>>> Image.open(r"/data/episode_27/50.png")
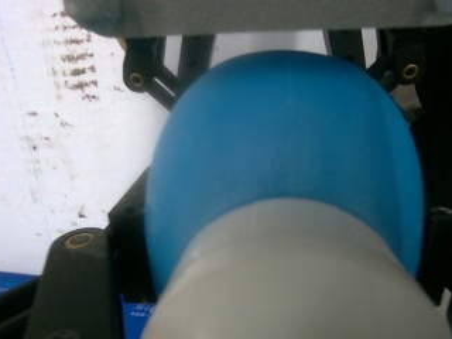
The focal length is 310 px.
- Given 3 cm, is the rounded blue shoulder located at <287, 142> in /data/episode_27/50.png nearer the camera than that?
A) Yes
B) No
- B
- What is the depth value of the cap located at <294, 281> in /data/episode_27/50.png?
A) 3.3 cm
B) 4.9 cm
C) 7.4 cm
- B
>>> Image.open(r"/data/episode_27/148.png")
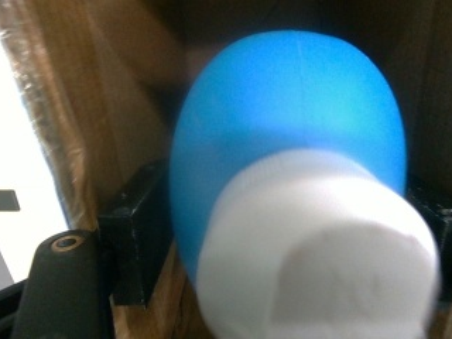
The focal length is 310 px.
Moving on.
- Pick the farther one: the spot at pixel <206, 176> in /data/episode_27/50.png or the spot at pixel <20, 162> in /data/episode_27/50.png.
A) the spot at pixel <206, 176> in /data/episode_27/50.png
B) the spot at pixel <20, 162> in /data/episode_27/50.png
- B
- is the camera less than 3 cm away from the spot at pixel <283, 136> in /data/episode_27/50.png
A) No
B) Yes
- A
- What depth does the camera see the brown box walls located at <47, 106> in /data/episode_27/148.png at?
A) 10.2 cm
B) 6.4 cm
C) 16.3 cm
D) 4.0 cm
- B
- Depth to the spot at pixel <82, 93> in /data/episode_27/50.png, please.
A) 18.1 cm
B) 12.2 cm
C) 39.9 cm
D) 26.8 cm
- D
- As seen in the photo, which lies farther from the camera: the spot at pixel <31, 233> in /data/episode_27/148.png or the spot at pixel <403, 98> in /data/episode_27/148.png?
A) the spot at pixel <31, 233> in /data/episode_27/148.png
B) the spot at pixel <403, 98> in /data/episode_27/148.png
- A
